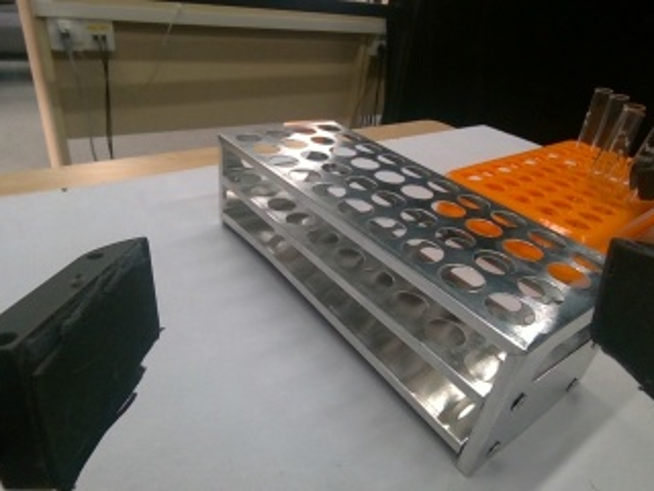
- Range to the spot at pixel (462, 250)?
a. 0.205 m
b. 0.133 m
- a.
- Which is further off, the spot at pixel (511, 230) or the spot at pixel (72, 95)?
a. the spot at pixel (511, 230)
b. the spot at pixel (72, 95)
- b.
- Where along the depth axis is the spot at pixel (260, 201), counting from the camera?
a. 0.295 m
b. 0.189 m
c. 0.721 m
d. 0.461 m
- a.
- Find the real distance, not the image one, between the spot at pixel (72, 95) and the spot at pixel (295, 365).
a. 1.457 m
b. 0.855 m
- a.
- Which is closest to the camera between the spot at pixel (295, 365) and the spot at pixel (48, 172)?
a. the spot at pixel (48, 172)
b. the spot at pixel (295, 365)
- b.
